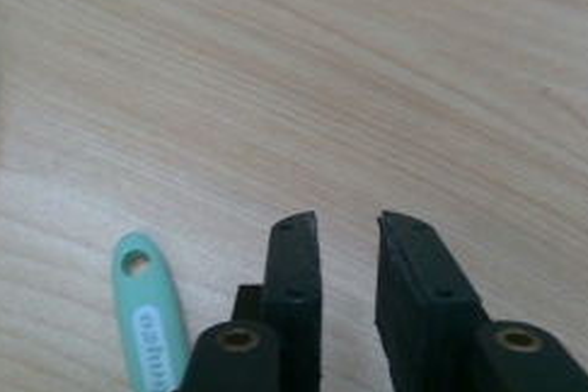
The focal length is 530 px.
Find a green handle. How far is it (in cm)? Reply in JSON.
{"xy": [148, 320], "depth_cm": 13.5}
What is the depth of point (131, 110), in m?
0.16
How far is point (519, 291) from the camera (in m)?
0.15
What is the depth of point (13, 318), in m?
0.14
